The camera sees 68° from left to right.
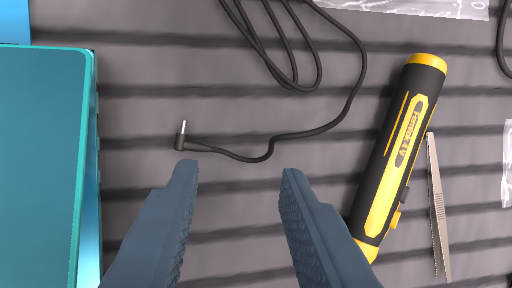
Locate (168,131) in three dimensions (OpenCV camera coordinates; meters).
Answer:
(-0.063, -0.009, 0.274)

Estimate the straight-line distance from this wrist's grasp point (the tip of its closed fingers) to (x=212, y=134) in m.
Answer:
0.086

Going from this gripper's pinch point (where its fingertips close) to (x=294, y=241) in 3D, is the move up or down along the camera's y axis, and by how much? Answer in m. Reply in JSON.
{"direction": "down", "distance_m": 0.018}

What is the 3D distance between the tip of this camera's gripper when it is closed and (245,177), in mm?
86

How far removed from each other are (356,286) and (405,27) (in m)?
0.277

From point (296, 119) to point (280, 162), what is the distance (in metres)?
0.036

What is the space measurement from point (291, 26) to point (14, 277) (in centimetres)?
23.9

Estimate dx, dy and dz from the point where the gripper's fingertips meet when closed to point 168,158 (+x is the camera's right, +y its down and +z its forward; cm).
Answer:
(-5.4, -1.1, 6.8)

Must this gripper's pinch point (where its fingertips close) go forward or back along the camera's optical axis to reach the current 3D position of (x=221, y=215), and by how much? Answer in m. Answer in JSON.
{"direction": "forward", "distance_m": 0.082}

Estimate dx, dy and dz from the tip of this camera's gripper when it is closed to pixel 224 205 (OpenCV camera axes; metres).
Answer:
(-0.015, 0.025, 0.082)

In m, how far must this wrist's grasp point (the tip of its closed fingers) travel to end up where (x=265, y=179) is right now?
0.093

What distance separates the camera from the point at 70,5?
0.251m

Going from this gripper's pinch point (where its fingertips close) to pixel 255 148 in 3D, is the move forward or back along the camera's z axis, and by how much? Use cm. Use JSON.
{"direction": "forward", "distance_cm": 8.6}

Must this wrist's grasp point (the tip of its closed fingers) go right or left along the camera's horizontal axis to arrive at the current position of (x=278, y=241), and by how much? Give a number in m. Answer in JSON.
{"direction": "right", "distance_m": 0.027}

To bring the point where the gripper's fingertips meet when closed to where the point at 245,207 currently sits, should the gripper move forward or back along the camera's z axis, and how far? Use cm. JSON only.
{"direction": "forward", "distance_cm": 8.7}

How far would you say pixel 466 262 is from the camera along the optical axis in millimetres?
359

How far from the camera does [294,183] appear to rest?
183 millimetres

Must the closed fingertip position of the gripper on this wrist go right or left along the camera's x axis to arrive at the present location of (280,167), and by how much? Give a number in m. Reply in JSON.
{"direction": "right", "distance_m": 0.028}

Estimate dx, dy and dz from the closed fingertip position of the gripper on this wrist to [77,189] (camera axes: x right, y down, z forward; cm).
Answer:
(-7.7, 0.0, -2.5)

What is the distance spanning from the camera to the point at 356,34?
1.021 feet
